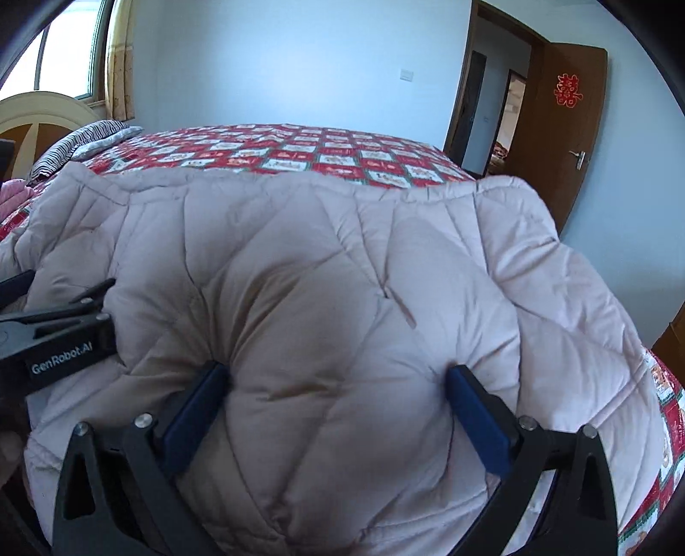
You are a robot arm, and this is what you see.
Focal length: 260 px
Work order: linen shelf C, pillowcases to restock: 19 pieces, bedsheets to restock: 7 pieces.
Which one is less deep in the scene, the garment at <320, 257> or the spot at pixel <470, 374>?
the spot at pixel <470, 374>
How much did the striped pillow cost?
I can't tell the pillow's price from the photo.
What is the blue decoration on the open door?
The decoration is red, not blue.
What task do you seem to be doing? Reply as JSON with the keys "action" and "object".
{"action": "holding up or handling, perhaps to fold or spread", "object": "pale quilted padded fabric item"}
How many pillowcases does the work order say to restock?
The work order says to restock 19 pillowcases.
